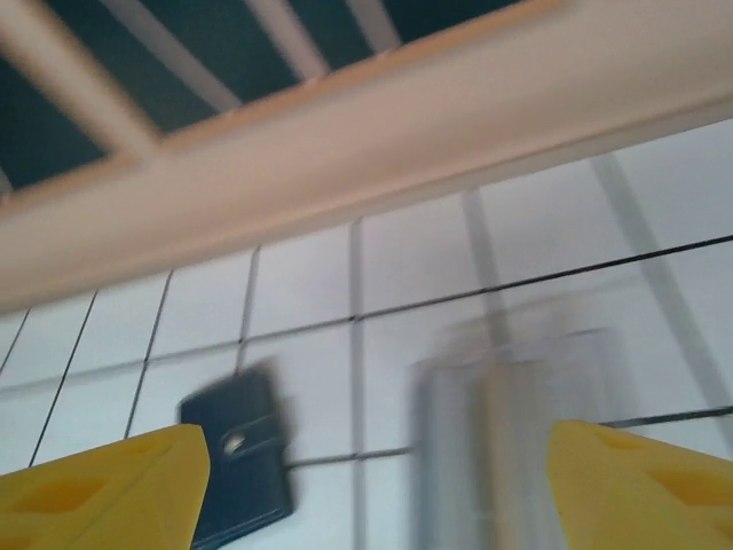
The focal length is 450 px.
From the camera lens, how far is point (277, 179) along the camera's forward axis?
395 mm

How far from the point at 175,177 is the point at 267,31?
6.18 inches

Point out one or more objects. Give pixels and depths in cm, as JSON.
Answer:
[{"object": "card holder", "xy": [235, 476], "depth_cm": 29.0}, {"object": "cards", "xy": [515, 447], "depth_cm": 19.7}]

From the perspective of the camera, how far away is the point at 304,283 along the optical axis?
14.88 inches

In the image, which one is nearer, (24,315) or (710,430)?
(710,430)

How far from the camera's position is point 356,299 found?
35.0 centimetres

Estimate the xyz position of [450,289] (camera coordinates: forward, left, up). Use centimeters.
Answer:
(32.3, -6.0, -0.7)

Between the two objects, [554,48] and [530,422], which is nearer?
[530,422]

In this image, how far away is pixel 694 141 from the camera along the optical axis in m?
0.315

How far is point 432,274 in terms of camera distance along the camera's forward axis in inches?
13.23

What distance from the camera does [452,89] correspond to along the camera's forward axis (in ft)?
1.084

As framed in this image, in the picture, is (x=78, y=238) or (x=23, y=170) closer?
(x=23, y=170)

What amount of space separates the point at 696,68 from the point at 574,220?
14.0 centimetres

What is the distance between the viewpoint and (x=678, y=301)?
0.262m

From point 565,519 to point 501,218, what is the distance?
27.9cm

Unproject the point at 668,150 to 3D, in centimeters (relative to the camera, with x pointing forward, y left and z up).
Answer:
(31.9, -21.5, 9.2)

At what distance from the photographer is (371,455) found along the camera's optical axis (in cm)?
28.0

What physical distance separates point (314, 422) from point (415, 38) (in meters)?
0.269
